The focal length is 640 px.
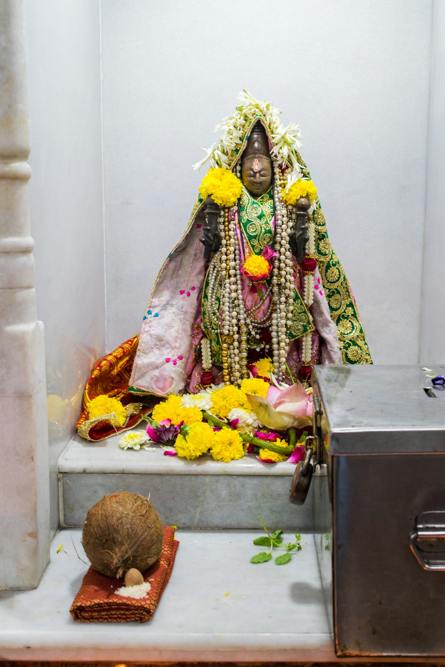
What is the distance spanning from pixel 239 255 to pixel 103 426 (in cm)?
89

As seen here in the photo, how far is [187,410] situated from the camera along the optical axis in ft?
8.15

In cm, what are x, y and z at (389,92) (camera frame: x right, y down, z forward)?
(83, -120, 320)

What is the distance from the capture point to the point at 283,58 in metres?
3.18

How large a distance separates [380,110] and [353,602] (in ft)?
8.18

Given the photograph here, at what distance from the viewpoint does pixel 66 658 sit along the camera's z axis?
5.41ft

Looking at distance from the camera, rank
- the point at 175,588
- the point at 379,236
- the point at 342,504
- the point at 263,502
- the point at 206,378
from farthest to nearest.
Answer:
the point at 379,236 → the point at 206,378 → the point at 263,502 → the point at 175,588 → the point at 342,504

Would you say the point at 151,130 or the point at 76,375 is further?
the point at 151,130

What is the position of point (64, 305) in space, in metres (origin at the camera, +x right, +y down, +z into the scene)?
(-0.60, -0.11, 2.42)

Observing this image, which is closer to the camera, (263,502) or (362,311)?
(263,502)

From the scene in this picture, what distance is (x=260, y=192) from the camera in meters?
2.70

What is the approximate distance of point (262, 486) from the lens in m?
2.22

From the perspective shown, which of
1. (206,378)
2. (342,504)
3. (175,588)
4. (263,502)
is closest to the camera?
(342,504)

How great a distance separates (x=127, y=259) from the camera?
3.38 metres

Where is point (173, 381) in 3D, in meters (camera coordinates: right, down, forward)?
(-0.21, 0.21, 2.76)

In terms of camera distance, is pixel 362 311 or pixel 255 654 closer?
pixel 255 654

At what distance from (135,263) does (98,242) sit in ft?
0.95

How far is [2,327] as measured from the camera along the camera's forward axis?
1789 mm

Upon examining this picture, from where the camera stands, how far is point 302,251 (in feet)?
8.82

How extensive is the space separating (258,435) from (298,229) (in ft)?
2.83

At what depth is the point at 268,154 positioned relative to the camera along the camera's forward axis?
8.79 feet

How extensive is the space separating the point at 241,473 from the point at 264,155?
1.30 metres

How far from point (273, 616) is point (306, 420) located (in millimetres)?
777
